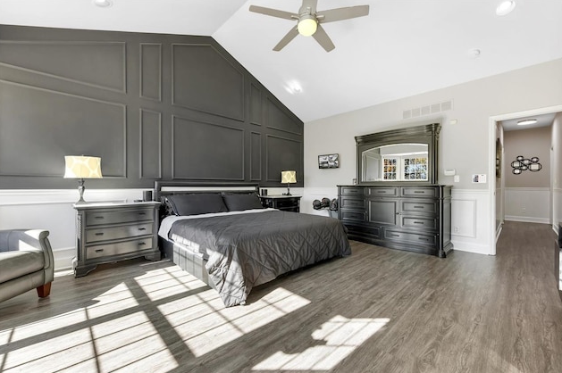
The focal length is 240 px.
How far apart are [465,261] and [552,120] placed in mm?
5832

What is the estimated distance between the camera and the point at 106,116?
3.57 m

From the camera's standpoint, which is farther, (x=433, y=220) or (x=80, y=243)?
(x=433, y=220)

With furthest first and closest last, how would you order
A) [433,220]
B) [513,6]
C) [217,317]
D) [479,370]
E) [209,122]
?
[209,122], [433,220], [513,6], [217,317], [479,370]

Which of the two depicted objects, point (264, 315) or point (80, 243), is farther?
point (80, 243)

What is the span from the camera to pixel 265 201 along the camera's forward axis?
5.33 m

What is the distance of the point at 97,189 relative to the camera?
349 centimetres

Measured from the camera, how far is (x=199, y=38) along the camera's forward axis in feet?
14.9

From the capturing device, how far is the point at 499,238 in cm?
486

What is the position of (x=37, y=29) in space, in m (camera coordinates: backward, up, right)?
(-3.13, 2.02, -3.11)

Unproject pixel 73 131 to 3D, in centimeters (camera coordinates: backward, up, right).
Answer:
(-332, 75, -282)

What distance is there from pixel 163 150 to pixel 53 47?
1.82 metres

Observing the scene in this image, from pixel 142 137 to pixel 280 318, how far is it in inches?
136

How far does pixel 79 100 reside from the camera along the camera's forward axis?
3.37 meters

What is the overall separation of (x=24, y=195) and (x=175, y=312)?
2.62 meters

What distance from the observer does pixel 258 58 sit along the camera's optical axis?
15.9ft

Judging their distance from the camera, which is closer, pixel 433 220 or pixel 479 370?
pixel 479 370

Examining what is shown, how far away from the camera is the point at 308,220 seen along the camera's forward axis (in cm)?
334

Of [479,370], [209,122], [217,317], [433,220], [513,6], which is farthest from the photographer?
[209,122]

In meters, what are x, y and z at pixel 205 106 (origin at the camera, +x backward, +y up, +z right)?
(-4.66, 1.53, -1.44)

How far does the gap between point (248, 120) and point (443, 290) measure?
14.7 ft

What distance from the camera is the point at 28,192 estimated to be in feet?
9.96

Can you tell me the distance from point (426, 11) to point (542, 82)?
198cm
